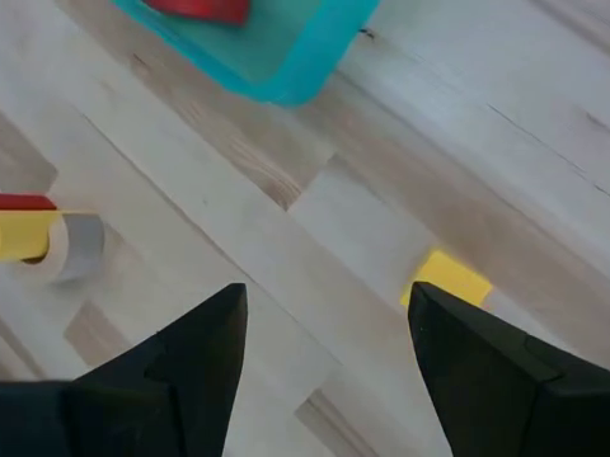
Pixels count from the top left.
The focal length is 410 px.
Switching this landscape shot to portrait by rotating it 90 degrees to the left, is the yellow bar at x=4, y=234 above or below the yellow cube at x=442, y=272? -> below
To approach the yellow bar at x=4, y=234 from its side facing toward the gripper, should you come in from the left or right, in the camera's view? -> right
